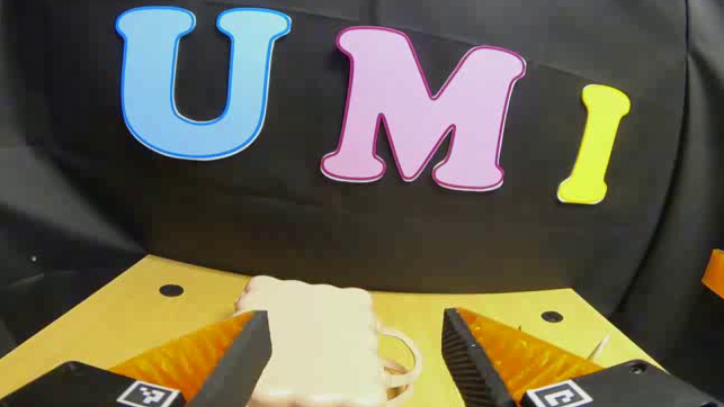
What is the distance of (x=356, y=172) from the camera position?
2.130ft

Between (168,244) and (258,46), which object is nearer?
(258,46)

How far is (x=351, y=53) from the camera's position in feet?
1.843

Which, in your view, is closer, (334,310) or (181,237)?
(334,310)

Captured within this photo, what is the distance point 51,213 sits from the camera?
0.606 meters

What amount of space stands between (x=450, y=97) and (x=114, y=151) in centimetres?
67.3

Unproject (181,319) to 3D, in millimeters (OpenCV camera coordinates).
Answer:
(-342, 270, 607)

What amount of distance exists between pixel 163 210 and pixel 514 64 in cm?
77.9

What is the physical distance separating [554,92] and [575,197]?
279 millimetres

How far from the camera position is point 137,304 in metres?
0.612

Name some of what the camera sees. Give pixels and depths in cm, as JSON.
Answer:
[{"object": "small pink suitcase", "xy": [315, 355], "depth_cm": 40.6}]

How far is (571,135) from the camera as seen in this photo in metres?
0.662

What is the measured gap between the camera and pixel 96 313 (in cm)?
53.8

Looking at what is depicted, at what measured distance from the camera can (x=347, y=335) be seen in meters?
0.458

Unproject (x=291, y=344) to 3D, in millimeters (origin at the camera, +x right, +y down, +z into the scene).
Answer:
(-87, 205, 419)

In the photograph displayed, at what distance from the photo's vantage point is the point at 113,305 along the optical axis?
0.579 m

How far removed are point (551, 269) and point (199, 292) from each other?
822 millimetres
